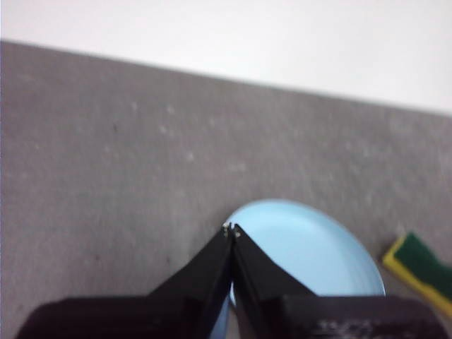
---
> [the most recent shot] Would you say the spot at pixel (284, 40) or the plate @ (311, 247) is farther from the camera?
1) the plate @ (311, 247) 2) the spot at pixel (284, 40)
2) the spot at pixel (284, 40)
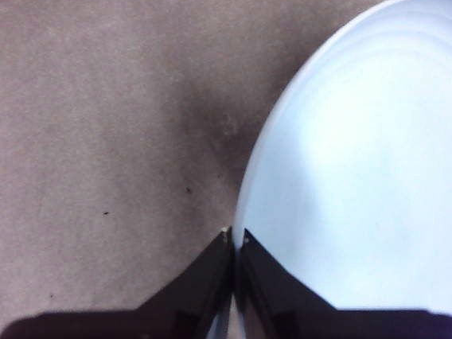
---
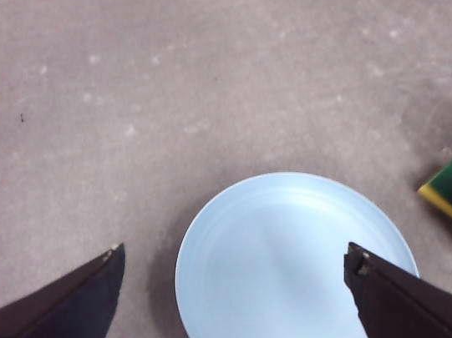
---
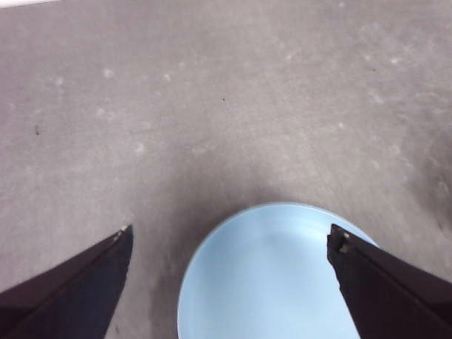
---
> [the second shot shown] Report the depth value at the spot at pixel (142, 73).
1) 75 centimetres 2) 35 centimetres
2) 35 centimetres
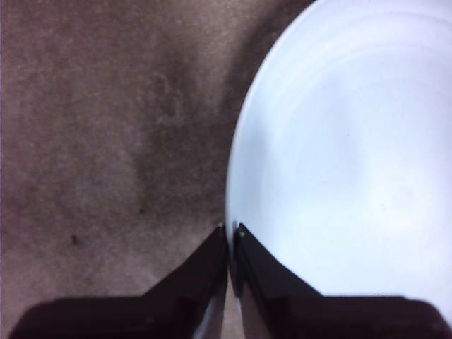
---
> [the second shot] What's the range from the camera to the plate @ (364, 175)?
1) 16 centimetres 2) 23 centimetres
1) 16 centimetres
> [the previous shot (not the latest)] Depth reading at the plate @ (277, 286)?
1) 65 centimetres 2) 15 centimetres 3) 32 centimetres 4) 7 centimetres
3) 32 centimetres
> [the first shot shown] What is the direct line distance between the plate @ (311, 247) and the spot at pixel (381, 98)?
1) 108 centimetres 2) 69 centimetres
2) 69 centimetres
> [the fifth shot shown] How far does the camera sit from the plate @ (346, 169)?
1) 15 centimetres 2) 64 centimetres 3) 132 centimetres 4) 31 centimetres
1) 15 centimetres
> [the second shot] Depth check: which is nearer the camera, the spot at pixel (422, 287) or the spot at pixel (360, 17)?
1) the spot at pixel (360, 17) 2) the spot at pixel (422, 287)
1) the spot at pixel (360, 17)
